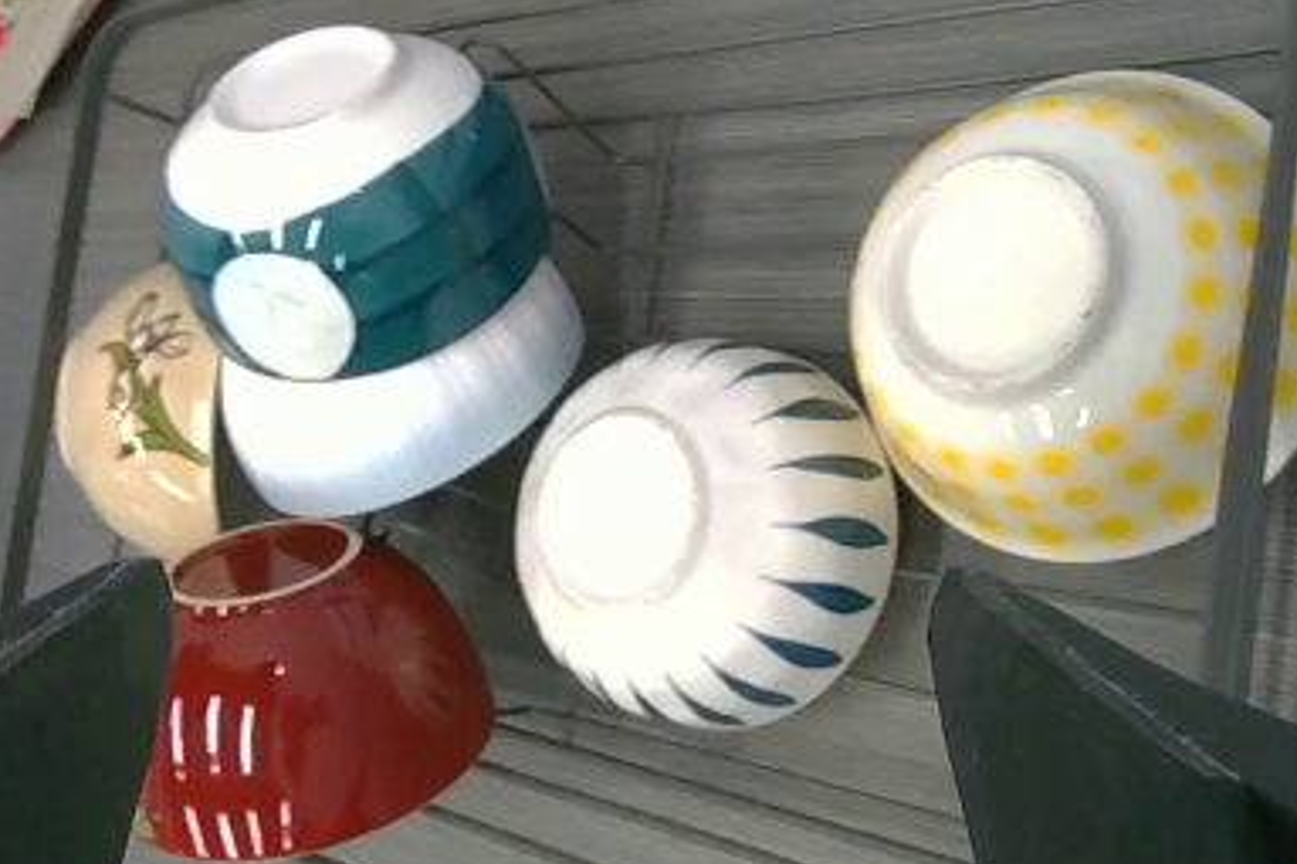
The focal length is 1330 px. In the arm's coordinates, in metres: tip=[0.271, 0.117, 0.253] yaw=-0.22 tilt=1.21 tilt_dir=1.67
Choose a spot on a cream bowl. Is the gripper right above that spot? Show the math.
Cream bowl: at (709, 506)
Going straight down, the gripper lands at: (1179, 660)
Offset right in the image ~ -0.088 m
Offset up in the image ~ 0.038 m
Image right, in the arm's axes = (cos(yaw), sin(yaw)) = (cos(-0.22), sin(-0.22)) = (0.976, -0.218)
Image up, in the arm's axes = (-sin(yaw), cos(yaw)) = (0.218, 0.976)
Move = offset right * image right + offset up * image up = -0.088 * (0.976, -0.218) + 0.038 * (0.218, 0.976) = (-0.078, 0.056) m
Target = tip + move = (0.271, 0.117) + (-0.078, 0.056) = (0.193, 0.173) m
Length of the move = sqrt((-0.078)**2 + 0.056**2) = 0.096 m
Lined up (within 0.02 m)? 0.096 >= 0.02, so no
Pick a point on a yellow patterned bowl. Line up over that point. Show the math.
Yellow patterned bowl: at (1048, 303)
Going straight down, the gripper lands at: (1179, 660)
Offset right in the image ~ 0.002 m
Offset up in the image ~ 0.072 m
Image right, in the arm's axes = (cos(yaw), sin(yaw)) = (cos(-0.22), sin(-0.22)) = (0.976, -0.218)
Image up, in the arm's axes = (-sin(yaw), cos(yaw)) = (0.218, 0.976)
Move = offset right * image right + offset up * image up = 0.002 * (0.976, -0.218) + 0.072 * (0.218, 0.976) = (0.018, 0.070) m
Target = tip + move = (0.271, 0.117) + (0.018, 0.070) = (0.289, 0.187) m
Length of the move = sqrt(0.018**2 + 0.070**2) = 0.072 m
Lined up already (within 0.02 m)? 0.072 >= 0.02, so no
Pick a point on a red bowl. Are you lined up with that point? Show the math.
Red bowl: at (326, 703)
Going straight down, the gripper lands at: (1179, 660)
Offset right in the image ~ -0.184 m
Offset up in the image ~ -0.011 m
Image right, in the arm's axes = (cos(yaw), sin(yaw)) = (cos(-0.22), sin(-0.22)) = (0.976, -0.218)
Image up, in the arm's axes = (-sin(yaw), cos(yaw)) = (0.218, 0.976)
Move = offset right * image right + offset up * image up = -0.184 * (0.976, -0.218) + (-0.011) * (0.218, 0.976) = (-0.182, 0.029) m
Target = tip + move = (0.271, 0.117) + (-0.182, 0.029) = (0.089, 0.146) m
Length of the move = sqrt((-0.182)**2 + 0.029**2) = 0.184 m
Lined up (within 0.02 m)? 0.184 >= 0.02, so no
